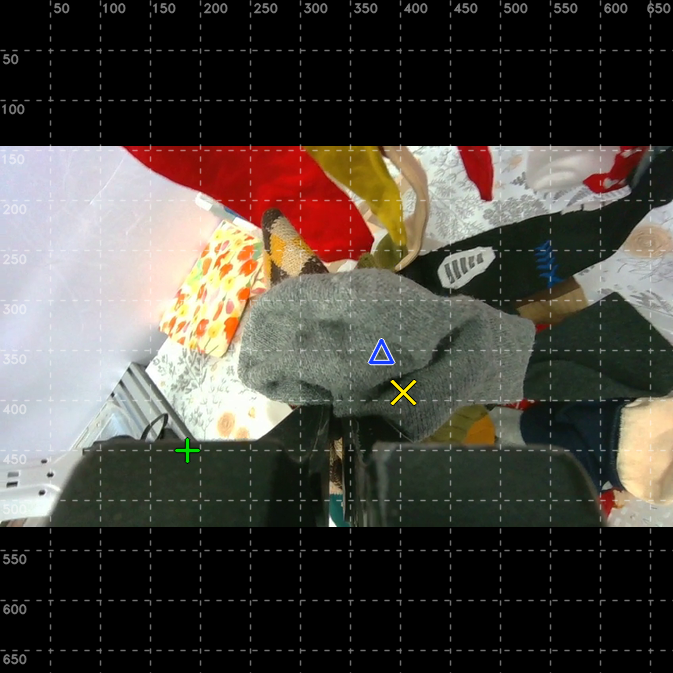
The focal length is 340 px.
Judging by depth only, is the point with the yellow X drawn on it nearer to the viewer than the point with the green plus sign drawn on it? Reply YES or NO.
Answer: NO
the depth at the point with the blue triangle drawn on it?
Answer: 9.4 cm
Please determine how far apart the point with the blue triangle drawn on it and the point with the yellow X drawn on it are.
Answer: 1.5 cm
